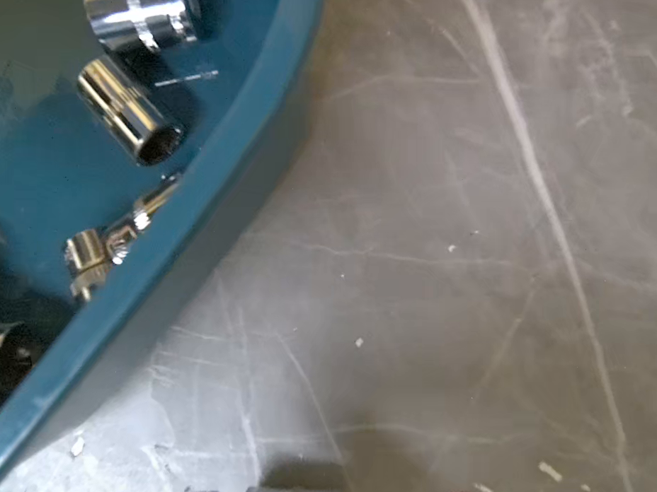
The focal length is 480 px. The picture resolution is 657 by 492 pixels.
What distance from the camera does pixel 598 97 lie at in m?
0.13

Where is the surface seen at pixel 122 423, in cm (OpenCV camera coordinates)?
(-5.8, 4.7, 13.3)

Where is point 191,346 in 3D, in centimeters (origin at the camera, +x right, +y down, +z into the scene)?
(-3.9, 2.7, 13.4)

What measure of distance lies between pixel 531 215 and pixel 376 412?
0.07 m

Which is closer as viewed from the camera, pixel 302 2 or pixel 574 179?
pixel 302 2

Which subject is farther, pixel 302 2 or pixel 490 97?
pixel 490 97

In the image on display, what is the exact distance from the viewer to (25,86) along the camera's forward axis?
0.460 ft

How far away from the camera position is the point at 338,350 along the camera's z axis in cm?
13.2

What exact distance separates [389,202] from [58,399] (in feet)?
0.30

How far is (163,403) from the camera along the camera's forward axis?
13.3 centimetres

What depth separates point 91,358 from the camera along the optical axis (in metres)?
0.07

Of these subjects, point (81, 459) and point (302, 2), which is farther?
point (81, 459)

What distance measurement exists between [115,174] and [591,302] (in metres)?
0.14

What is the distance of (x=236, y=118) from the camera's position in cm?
6.9

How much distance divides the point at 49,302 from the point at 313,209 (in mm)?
80

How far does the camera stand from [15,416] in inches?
2.62

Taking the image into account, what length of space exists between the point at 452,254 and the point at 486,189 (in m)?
0.02

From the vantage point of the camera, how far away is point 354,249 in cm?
13.4

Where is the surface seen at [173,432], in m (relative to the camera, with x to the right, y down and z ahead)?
(-0.043, 0.049, 0.132)

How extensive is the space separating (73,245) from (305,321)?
2.51 inches

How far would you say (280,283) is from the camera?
0.13 m
